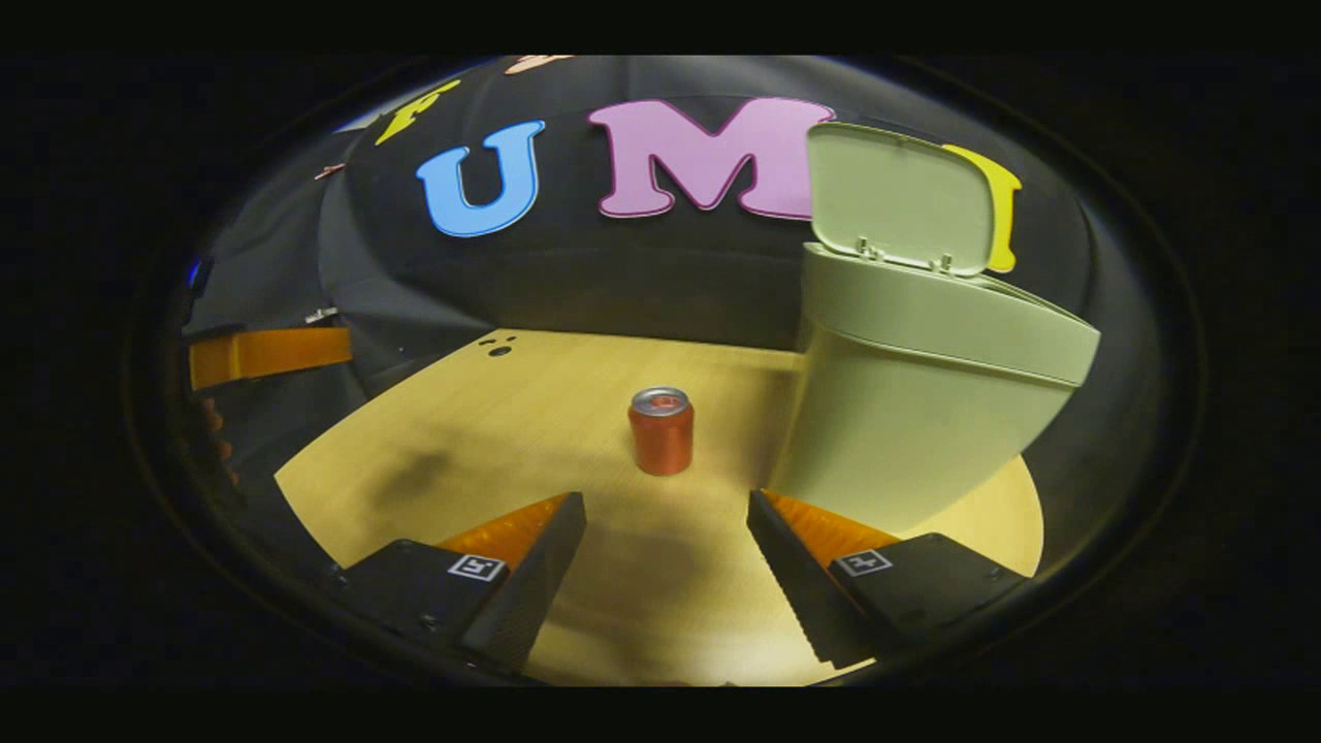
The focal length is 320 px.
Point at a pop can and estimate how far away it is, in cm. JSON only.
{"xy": [661, 431], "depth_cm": 28.8}
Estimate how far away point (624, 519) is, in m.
0.29
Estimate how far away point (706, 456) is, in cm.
36.7
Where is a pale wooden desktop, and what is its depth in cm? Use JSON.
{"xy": [495, 414], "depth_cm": 44.5}
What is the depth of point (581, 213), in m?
0.44
